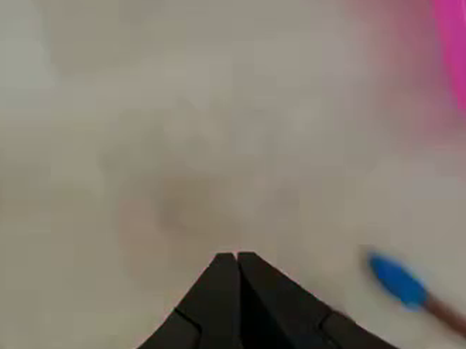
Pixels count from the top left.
To be in line with the blue-tipped pencil located at (427,301), the fingertips should slide 9 centimetres right.
To line the gripper up with the blue-tipped pencil located at (427,301) in its own frame, it must move 6 centimetres down.
